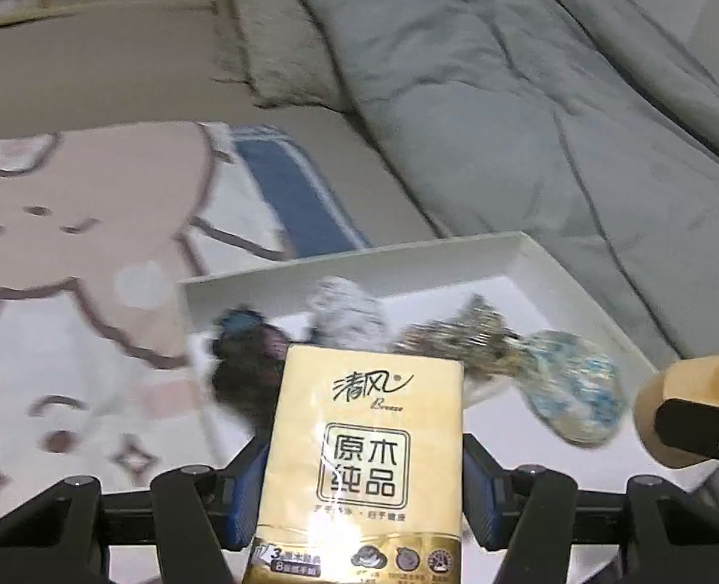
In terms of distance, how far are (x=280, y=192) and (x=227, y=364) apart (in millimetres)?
257

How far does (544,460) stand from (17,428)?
353mm

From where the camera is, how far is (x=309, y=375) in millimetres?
143

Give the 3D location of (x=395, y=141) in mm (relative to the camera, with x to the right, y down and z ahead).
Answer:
(42, -179, 613)

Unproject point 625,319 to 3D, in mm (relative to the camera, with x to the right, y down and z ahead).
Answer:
(225, 21, 411)

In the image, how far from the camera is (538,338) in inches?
15.26

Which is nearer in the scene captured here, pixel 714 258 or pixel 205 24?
pixel 714 258

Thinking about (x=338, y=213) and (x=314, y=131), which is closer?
(x=338, y=213)

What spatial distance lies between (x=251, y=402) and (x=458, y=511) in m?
0.19

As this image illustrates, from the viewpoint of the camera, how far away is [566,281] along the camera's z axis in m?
0.44

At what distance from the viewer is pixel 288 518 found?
11.6 cm

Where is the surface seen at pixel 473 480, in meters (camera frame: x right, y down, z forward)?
(0.027, 0.045, 0.119)

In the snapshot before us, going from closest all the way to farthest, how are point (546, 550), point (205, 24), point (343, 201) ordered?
point (546, 550)
point (343, 201)
point (205, 24)

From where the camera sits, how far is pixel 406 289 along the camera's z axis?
1.453 feet

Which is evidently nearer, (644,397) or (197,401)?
(644,397)

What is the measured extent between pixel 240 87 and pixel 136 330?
0.53 meters

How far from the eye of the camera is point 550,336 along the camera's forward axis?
391 mm

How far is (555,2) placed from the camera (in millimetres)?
706

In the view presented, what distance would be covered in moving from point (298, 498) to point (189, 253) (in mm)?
340

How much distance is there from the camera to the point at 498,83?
612 mm

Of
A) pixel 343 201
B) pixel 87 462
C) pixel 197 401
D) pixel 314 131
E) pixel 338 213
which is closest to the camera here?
pixel 87 462

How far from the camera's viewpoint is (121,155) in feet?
1.65

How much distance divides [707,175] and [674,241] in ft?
0.57
